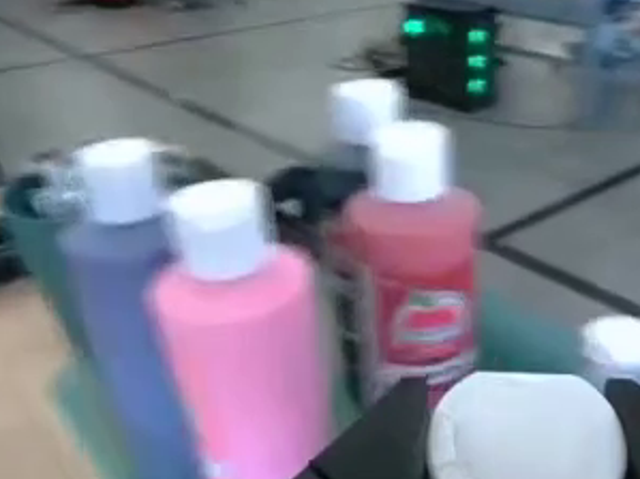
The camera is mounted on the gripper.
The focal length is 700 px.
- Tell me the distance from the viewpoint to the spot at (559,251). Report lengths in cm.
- 213 cm
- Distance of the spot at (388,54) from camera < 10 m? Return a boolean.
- true
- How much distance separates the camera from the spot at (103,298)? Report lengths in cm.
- 26 cm
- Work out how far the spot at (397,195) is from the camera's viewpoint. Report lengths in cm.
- 25 cm
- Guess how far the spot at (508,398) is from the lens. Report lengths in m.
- 0.09 m
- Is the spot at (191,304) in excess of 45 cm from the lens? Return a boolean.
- false
